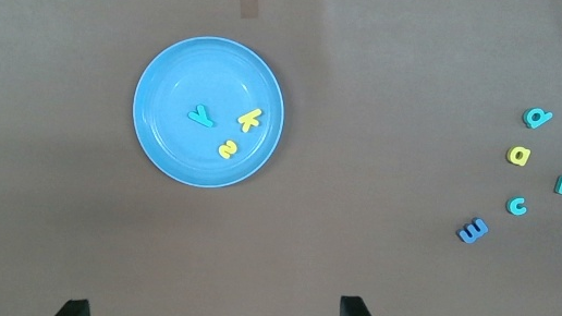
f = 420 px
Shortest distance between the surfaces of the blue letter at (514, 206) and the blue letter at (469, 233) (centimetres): 4
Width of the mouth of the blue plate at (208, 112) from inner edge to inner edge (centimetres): 19
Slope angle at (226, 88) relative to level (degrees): 1
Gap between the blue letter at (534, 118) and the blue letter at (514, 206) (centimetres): 10
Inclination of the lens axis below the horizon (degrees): 79
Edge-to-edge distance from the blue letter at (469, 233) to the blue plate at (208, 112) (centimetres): 29
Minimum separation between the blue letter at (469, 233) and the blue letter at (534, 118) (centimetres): 14
